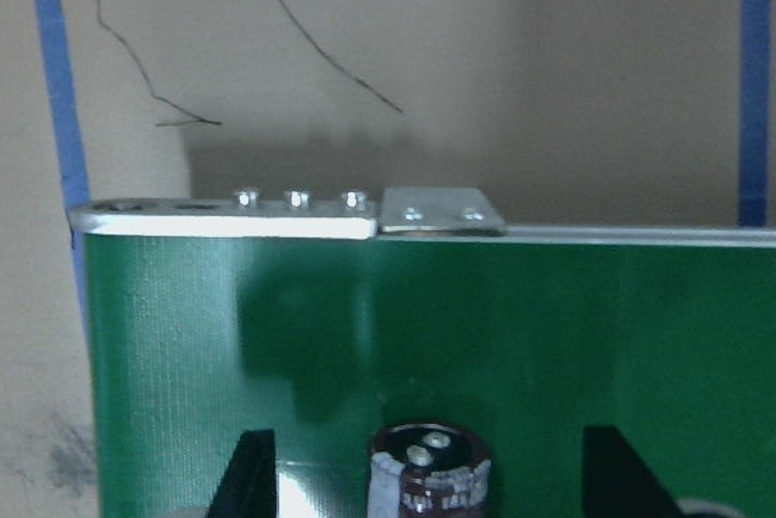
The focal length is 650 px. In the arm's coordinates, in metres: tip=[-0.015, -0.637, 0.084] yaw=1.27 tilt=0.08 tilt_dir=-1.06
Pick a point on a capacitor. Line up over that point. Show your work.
Capacitor: at (430, 465)
Going straight down, the gripper lands at: (425, 443)
Offset right in the image: about 0.001 m
Offset up in the image: about -0.004 m
Image right, in the arm's axes = (cos(yaw), sin(yaw)) = (cos(1.27), sin(1.27)) = (0.296, 0.955)
Image up, in the arm's axes = (-sin(yaw), cos(yaw)) = (-0.955, 0.296)
Move = offset right * image right + offset up * image up = 0.001 * (0.296, 0.955) + (-0.004) * (-0.955, 0.296) = (0.004, 0.000) m
Target = tip + move = (-0.015, -0.637) + (0.004, 0.000) = (-0.011, -0.637) m
Length of the move = sqrt(0.004^2 + 0.000^2) = 0.004 m
Already lined up (within 0.02 m)? 0.004 < 0.02, so yes
